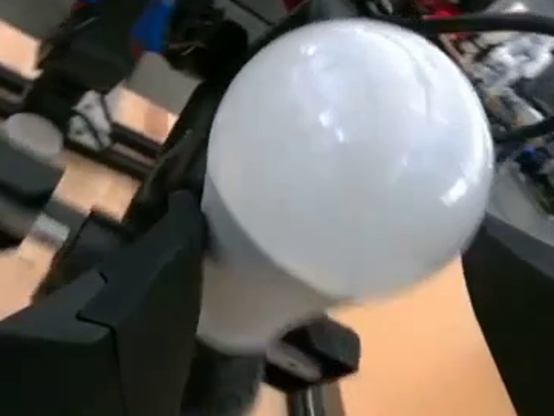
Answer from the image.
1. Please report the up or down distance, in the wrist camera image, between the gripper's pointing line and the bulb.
Should be 2.2 cm up.
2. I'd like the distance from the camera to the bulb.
About 8.8 cm from the camera.
